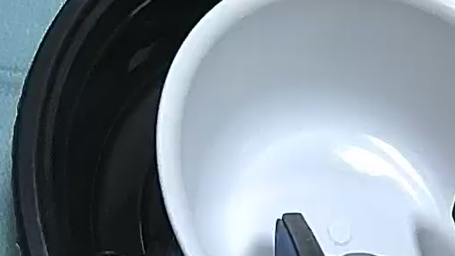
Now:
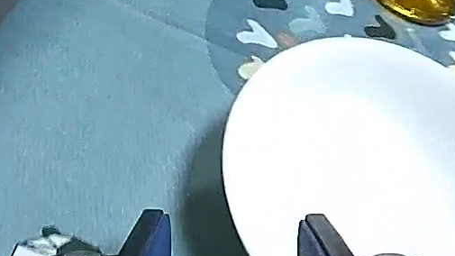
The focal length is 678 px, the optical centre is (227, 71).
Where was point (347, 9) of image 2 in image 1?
out of view
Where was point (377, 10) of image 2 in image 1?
out of view
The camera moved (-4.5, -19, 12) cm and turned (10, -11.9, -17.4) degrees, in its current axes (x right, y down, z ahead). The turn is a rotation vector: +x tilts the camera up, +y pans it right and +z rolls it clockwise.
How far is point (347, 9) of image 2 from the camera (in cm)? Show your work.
Same point in image 1: out of view, so can't triangulate
Depth: about 28.6 cm
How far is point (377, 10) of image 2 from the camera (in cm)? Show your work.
Same point in image 1: out of view, so can't triangulate
Depth: about 29.3 cm
